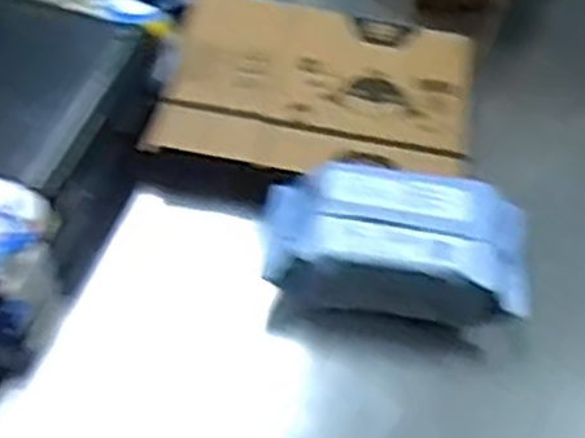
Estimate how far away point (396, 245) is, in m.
0.74
